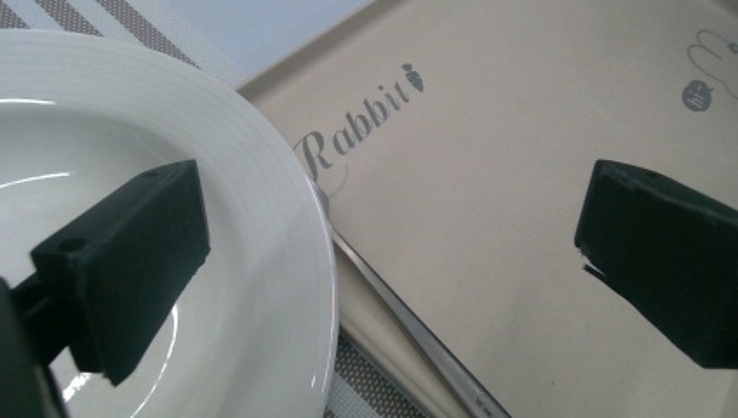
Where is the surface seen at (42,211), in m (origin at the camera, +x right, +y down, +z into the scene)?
(-0.128, 0.001, 0.147)

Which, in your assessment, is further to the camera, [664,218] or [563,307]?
[563,307]

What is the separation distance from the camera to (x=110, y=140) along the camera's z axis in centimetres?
15.1

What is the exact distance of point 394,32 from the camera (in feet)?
0.737

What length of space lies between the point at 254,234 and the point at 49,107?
9.6 centimetres

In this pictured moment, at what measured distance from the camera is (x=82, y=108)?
147mm

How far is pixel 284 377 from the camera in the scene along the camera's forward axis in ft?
0.383

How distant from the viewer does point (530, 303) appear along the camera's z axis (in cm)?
17.1

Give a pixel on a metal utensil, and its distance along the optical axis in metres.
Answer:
(416, 337), 0.156 metres

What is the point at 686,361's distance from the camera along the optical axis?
0.564 ft

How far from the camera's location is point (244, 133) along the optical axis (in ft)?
0.482

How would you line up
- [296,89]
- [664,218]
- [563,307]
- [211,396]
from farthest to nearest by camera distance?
1. [296,89]
2. [563,307]
3. [211,396]
4. [664,218]

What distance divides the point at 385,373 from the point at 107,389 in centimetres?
10.0

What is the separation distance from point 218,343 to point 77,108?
0.351ft

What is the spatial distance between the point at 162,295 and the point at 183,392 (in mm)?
80

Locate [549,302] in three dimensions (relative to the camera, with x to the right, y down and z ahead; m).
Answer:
(0.084, 0.043, 0.173)

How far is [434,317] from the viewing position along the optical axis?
6.35 inches

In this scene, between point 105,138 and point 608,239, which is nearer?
point 608,239
